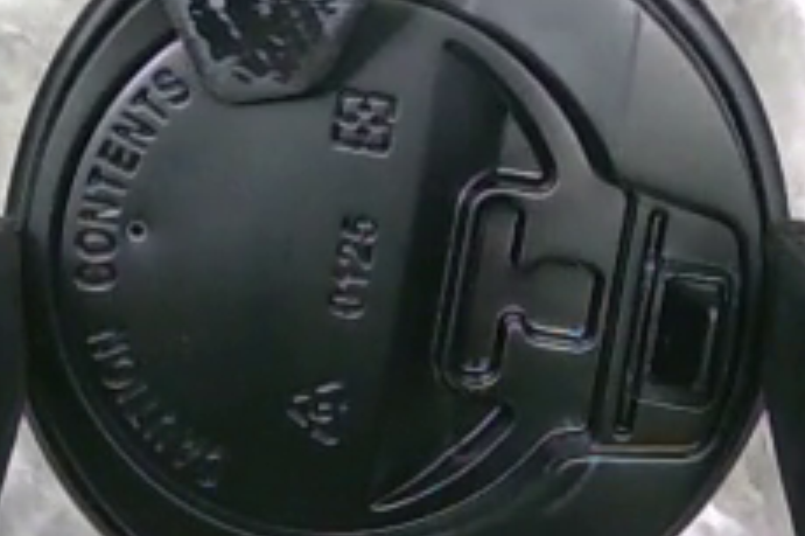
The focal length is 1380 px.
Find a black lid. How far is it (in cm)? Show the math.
Location: (393, 373)
Edge pixels: (34, 383), (773, 168)
Size in the image = √((773 − 34)² + (383 − 168)²) = 770 px
Actual size ≈ 8.3 cm
Depth = focal length × actual size ÷ size in the image = 1380 × 8.3 ÷ 770 = 14.9 cm
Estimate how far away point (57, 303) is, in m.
0.15
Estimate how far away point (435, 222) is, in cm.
14.5
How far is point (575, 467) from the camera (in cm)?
14.7
